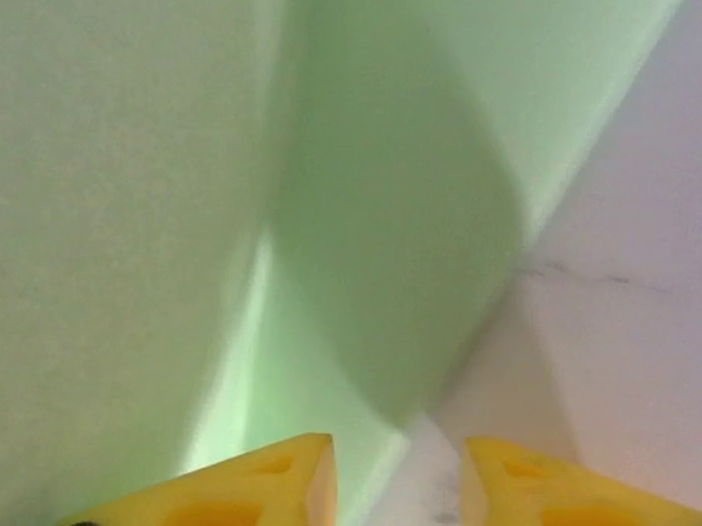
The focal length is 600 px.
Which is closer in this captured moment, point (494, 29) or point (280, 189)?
point (494, 29)

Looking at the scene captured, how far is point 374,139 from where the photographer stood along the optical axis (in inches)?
4.11

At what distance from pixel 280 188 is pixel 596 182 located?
0.058m

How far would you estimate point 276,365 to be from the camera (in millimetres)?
119

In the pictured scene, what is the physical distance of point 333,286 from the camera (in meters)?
0.111

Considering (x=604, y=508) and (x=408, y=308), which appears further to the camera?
(x=408, y=308)

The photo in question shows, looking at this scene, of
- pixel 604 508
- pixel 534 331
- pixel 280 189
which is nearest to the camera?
pixel 604 508

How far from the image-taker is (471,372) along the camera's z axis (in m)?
0.095

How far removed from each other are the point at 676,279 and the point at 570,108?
1.13 inches

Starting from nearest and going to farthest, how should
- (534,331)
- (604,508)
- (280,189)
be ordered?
(604,508) → (534,331) → (280,189)

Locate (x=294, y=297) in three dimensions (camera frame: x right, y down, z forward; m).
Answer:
(-0.011, 0.007, 0.116)

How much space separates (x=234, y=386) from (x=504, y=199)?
66 millimetres

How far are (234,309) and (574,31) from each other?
0.256ft

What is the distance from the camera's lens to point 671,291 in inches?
2.99

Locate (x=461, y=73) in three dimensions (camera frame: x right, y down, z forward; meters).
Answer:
(0.018, -0.030, 0.095)

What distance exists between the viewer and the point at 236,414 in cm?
12.4

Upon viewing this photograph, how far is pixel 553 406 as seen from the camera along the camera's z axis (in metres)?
0.086

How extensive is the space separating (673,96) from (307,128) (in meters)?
0.061

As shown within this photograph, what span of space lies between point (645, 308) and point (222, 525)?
6.1 cm

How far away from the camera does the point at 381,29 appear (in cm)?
10.2

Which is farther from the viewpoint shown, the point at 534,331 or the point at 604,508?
the point at 534,331

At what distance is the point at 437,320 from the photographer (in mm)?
99

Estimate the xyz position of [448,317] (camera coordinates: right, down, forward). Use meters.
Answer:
(0.016, 0.009, 0.098)
